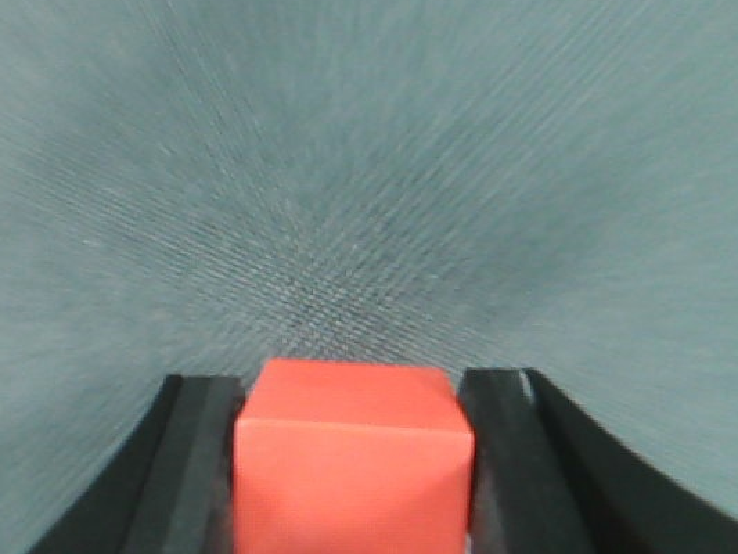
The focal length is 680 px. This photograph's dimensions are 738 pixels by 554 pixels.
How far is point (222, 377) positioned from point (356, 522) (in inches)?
1.19

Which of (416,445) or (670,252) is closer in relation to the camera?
(416,445)

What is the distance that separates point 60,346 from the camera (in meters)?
0.157

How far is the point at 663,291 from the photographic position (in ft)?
0.565

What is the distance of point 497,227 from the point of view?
167 millimetres

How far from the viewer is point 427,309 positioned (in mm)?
165

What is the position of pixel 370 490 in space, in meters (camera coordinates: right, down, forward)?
(0.000, 0.030, 0.099)

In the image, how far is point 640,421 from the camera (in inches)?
6.77

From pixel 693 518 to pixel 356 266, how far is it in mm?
100

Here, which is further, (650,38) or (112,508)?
(650,38)

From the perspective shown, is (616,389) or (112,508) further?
(616,389)

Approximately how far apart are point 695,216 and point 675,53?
41 mm

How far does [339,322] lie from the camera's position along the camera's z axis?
0.162 metres

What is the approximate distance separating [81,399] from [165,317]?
2.6 centimetres

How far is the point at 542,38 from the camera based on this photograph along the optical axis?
168 mm

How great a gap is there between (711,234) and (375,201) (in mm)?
83

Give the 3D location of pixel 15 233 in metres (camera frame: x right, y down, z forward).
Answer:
(-0.081, -0.010, 0.156)

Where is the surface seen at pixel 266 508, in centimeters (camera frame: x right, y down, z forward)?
(-1.5, 3.3, 10.1)

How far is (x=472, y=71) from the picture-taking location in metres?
0.166

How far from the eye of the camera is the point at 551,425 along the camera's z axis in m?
0.097

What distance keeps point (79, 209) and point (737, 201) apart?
15.9cm
